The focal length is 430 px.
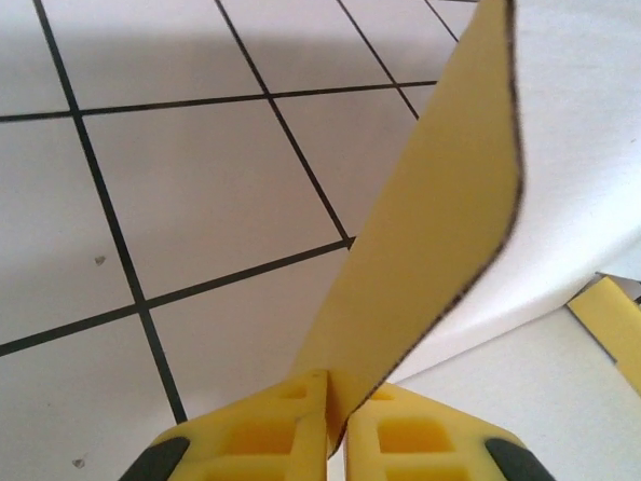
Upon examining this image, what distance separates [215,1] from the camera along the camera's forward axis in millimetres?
271

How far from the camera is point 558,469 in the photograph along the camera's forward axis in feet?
0.63

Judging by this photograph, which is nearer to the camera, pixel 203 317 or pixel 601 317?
pixel 203 317

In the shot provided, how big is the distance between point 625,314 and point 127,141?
26.7 cm

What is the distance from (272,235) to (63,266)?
0.09 meters

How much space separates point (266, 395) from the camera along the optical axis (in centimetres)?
8.0

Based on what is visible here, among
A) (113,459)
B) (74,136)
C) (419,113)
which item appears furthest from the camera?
(419,113)

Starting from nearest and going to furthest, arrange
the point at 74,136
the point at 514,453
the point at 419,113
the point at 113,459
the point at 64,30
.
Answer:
the point at 514,453 → the point at 113,459 → the point at 74,136 → the point at 64,30 → the point at 419,113

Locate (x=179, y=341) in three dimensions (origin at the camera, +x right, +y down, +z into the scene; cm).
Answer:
(-5.4, 3.9, 16.5)

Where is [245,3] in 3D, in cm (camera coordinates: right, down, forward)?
(-5.0, -15.7, 28.2)

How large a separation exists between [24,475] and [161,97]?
0.17m

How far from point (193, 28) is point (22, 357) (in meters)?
0.20

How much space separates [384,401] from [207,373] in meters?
0.10

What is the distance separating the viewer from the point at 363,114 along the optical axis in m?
0.27

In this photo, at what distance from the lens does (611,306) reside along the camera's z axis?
225 millimetres

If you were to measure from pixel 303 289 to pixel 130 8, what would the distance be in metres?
0.19

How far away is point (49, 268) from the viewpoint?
162 millimetres

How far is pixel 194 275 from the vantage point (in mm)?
180

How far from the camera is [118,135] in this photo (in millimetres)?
200

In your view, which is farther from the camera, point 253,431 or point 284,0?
point 284,0

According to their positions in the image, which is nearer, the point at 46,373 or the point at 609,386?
the point at 46,373

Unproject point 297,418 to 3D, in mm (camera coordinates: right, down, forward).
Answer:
(-4, 30, 71)

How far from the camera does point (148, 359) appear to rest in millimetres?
158
